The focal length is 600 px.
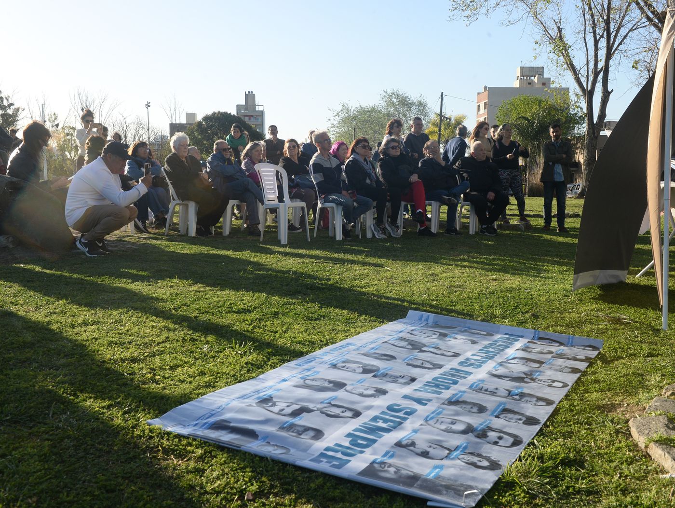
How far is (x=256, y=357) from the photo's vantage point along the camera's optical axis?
139 inches

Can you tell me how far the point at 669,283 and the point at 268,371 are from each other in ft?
15.1

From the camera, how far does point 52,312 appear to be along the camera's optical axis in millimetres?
4395

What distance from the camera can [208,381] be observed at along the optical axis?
313cm

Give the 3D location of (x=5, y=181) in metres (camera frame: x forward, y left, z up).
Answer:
(7.14, 3.95, 0.87)

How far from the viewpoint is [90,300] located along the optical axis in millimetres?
4820

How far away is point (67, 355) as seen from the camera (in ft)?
11.4

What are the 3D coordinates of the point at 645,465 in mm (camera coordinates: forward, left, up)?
(2307, -1185, -813)

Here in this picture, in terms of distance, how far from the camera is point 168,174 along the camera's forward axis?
904 centimetres

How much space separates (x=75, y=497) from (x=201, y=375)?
122 cm

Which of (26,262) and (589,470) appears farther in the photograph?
(26,262)

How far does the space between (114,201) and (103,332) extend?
10.7 feet

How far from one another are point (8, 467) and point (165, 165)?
7.55 m

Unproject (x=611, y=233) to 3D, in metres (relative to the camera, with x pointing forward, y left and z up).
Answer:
(5.42, -2.48, 0.19)

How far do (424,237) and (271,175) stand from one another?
8.64 ft

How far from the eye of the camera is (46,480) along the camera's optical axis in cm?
212

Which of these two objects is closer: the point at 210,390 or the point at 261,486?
the point at 261,486

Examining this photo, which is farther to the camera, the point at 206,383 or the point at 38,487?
the point at 206,383

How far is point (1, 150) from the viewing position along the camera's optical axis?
10.4m

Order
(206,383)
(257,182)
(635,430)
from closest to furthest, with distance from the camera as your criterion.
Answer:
(635,430)
(206,383)
(257,182)

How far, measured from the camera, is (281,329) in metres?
4.13

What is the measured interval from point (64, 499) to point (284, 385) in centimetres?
124

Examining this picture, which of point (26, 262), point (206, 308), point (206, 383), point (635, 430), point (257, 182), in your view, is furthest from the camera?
point (257, 182)
